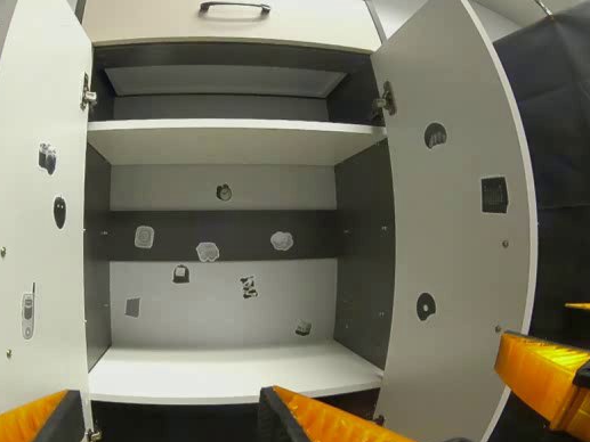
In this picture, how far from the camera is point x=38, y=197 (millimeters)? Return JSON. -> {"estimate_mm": 295}
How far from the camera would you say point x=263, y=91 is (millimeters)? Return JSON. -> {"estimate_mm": 764}
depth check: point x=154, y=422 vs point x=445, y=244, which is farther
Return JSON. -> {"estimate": "point x=154, y=422"}
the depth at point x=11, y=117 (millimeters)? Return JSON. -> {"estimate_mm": 232}
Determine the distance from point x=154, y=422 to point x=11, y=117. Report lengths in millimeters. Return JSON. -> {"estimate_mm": 696}
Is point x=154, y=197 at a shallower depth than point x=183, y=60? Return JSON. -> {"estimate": false}
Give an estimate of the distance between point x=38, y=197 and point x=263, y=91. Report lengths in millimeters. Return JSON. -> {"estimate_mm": 588}
